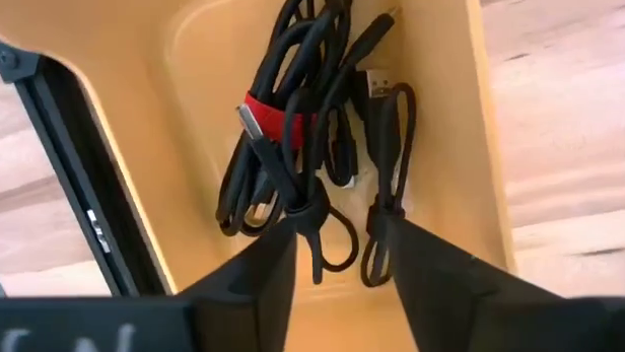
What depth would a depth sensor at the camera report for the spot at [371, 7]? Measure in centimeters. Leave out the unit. 15
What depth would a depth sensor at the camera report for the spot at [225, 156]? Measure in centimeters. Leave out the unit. 18
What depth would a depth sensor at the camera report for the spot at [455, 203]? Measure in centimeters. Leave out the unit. 13
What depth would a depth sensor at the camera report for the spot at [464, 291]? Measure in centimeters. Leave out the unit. 6
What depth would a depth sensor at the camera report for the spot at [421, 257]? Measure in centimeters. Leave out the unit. 8
